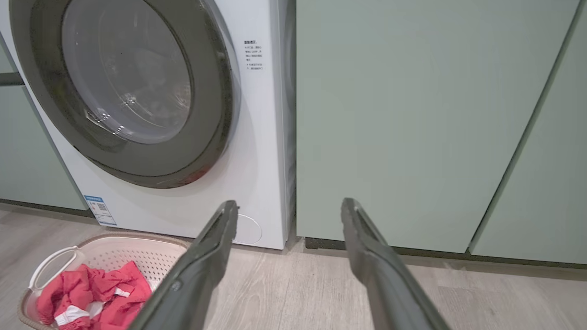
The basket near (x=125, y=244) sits 0.584 m from the camera.
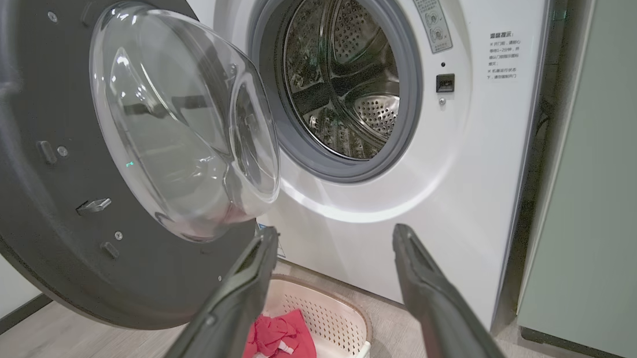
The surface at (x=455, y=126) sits 0.371 m from the camera.
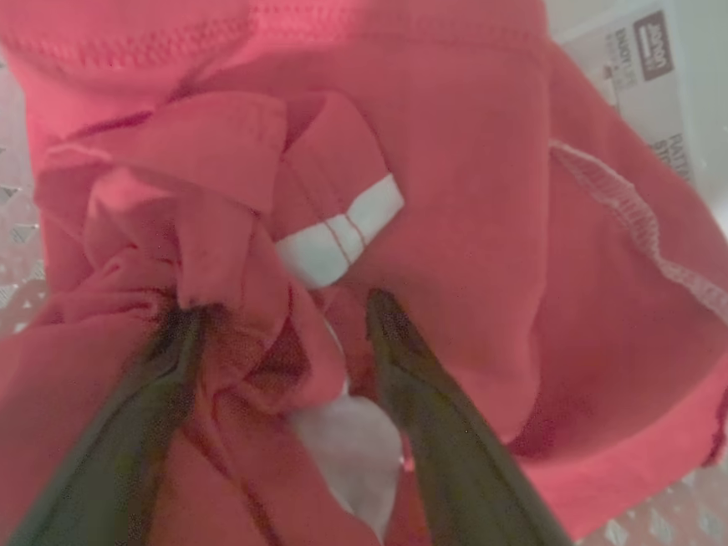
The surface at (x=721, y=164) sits 0.131 m from the camera.
